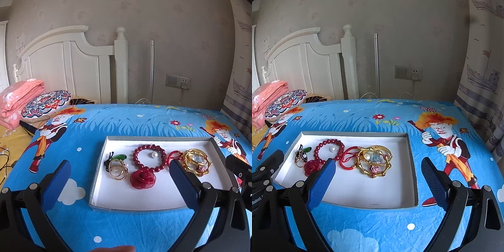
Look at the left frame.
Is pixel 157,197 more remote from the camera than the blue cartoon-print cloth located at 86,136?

no

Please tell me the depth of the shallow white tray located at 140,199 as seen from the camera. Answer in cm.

18.0

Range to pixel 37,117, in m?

0.536

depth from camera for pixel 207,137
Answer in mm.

273

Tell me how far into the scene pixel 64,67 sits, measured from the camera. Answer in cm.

80.5

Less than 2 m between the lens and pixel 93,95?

yes

